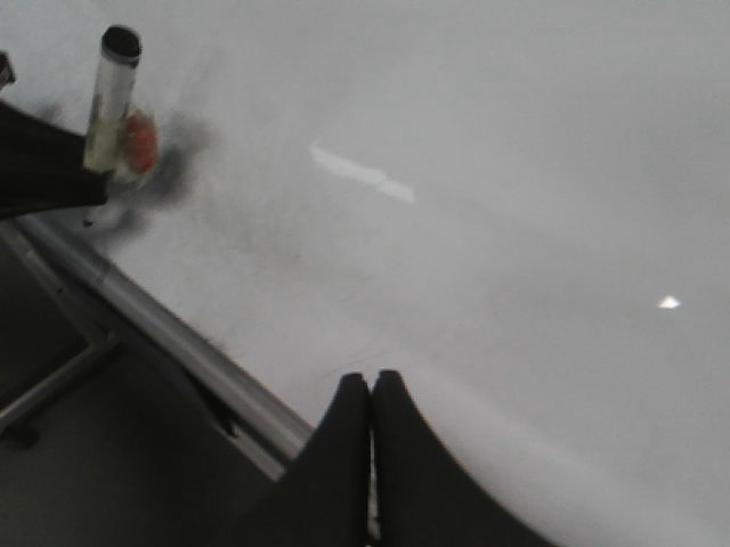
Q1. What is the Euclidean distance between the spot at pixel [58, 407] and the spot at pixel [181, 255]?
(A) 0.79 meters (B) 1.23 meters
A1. B

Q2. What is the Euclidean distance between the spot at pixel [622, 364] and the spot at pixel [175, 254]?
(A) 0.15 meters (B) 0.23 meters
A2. B

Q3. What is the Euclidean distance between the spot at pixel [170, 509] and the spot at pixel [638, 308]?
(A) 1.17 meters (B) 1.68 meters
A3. A

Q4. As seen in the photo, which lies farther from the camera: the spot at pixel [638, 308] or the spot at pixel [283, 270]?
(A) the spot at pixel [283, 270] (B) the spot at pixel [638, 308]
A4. A

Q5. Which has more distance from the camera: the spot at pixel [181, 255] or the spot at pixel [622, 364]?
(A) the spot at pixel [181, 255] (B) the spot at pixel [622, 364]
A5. A

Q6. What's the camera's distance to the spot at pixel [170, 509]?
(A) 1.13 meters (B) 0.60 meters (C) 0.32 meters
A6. A

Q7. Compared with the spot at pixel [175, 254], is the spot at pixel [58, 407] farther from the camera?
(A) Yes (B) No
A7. A

